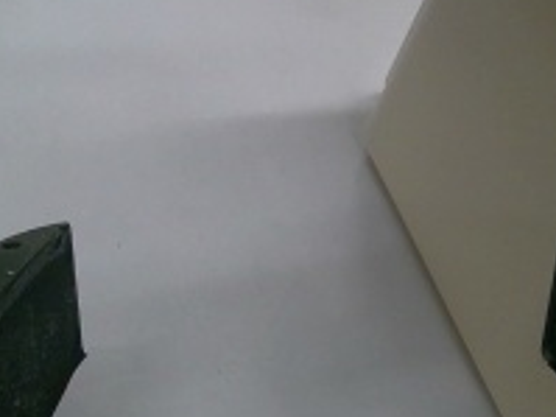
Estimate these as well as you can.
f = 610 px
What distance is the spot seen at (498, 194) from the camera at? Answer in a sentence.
I'd say 0.129 m.
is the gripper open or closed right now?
it's open
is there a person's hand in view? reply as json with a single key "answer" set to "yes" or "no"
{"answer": "no"}
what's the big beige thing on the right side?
it's a flat, smooth beige panel, maybe the side of a box.
